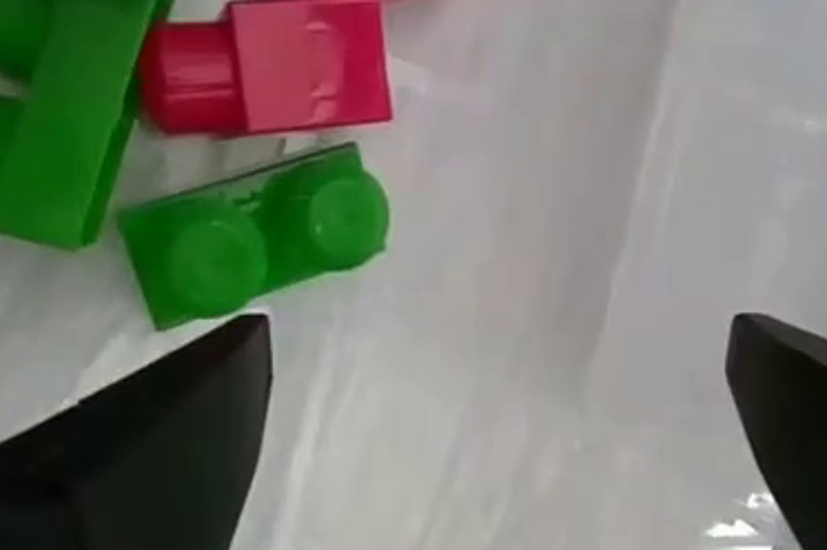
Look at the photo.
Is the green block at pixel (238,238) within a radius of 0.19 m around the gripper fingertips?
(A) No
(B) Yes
B
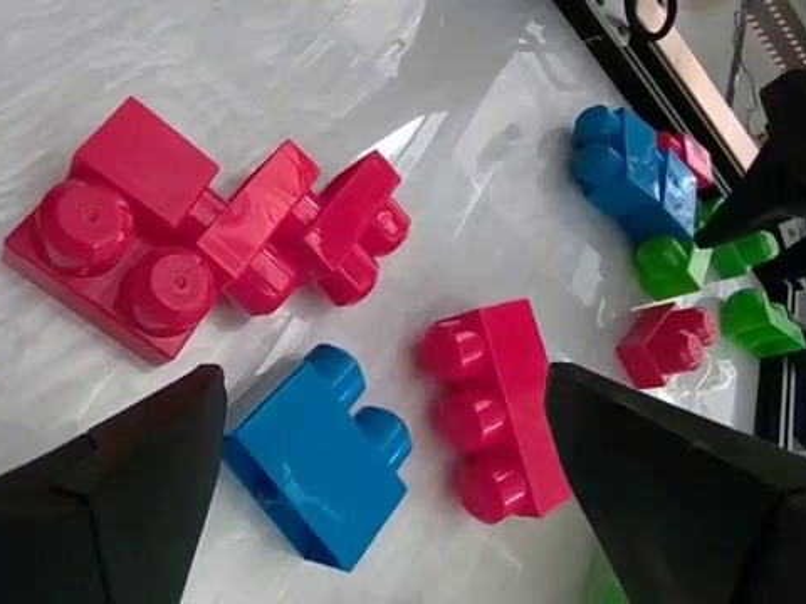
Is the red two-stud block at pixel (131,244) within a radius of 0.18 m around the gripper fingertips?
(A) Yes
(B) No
A
